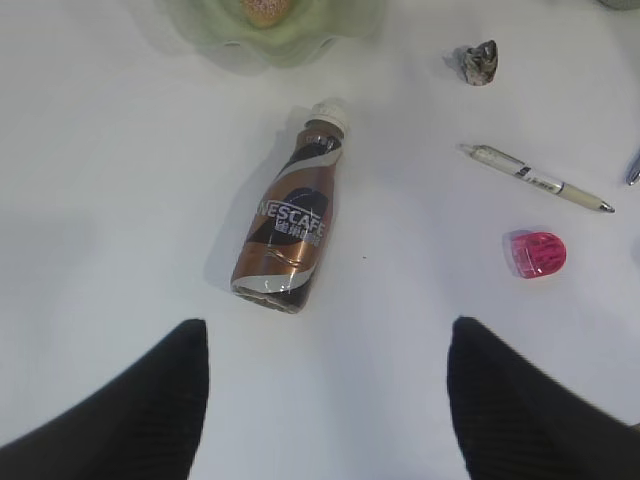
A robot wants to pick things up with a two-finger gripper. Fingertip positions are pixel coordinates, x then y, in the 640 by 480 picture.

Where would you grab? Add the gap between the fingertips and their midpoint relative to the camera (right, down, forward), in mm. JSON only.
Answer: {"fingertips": [[253, 184], [345, 216]], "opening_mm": 75, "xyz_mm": [-17, -17, 384]}

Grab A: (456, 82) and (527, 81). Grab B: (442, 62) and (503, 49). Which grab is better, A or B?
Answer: B

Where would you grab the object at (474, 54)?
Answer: [[455, 72], [498, 60]]

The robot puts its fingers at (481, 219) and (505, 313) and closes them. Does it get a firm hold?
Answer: No

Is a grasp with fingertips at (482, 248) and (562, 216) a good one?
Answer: No

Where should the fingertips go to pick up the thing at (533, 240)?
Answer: [[525, 222], [545, 288]]

